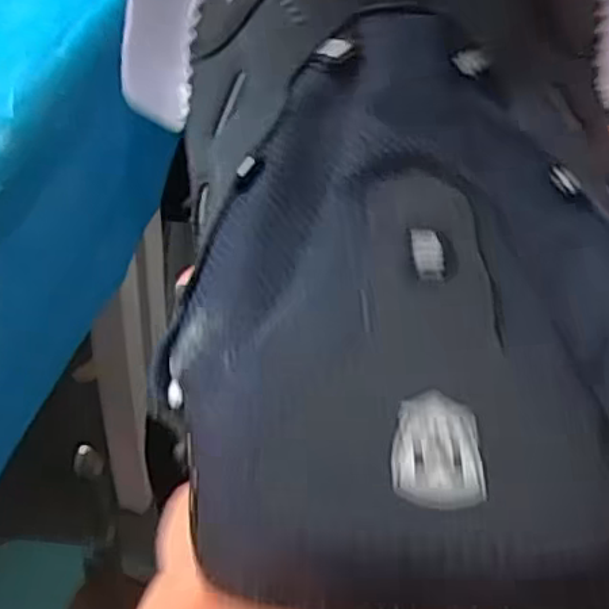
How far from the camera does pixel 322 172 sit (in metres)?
0.205

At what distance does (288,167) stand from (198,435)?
7.6cm

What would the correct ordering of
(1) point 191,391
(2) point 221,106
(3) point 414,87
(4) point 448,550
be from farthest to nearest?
(2) point 221,106, (3) point 414,87, (1) point 191,391, (4) point 448,550

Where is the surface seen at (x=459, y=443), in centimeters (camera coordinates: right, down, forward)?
(3.0, 2.7, 15.8)

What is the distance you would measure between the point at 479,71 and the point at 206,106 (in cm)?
8.8

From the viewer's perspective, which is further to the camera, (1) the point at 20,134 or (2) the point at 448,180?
(1) the point at 20,134

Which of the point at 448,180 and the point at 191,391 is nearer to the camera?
the point at 191,391

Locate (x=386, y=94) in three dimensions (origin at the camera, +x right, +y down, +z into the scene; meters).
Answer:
(0.022, -0.057, 0.215)

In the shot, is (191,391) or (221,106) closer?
(191,391)

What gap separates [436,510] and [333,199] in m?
0.082

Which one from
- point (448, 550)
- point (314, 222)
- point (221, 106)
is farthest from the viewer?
point (221, 106)

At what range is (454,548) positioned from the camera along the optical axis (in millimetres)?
151

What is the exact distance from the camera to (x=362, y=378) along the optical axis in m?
0.166

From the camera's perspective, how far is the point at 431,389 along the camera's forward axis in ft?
0.535

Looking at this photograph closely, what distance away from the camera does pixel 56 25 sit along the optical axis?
19.38 inches

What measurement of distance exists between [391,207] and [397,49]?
5.2 centimetres

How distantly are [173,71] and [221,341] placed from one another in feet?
0.435

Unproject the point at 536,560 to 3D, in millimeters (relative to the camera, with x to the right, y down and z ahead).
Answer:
(42, 47, 151)

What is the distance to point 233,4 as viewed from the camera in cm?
23.7

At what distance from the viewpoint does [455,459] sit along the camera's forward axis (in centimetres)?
15.7

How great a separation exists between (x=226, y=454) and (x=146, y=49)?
0.542 ft

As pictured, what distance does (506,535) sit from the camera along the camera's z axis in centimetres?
15.2

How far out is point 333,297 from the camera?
0.180 m
